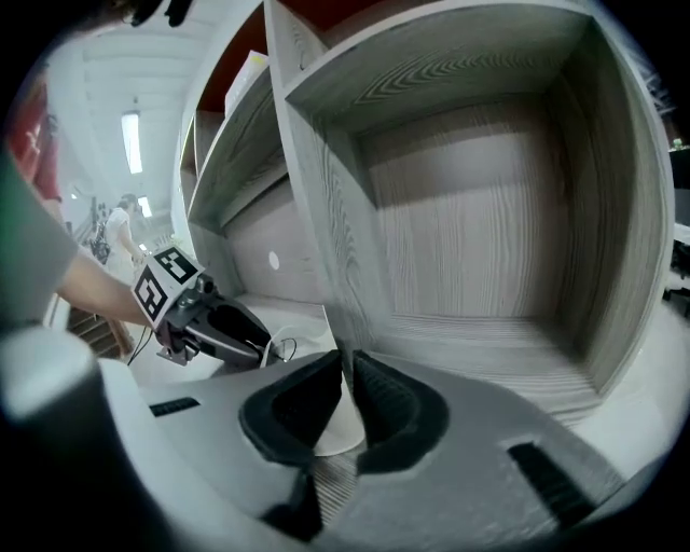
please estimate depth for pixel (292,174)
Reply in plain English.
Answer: Roughly 0.11m.
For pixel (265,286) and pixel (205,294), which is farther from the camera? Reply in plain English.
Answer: That would be pixel (265,286).
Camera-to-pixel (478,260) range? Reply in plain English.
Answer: It's 0.17m away.
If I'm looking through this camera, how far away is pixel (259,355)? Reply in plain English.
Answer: Somewhere near 0.18m.
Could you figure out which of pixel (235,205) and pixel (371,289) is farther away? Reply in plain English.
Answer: Pixel (235,205), I'd say.
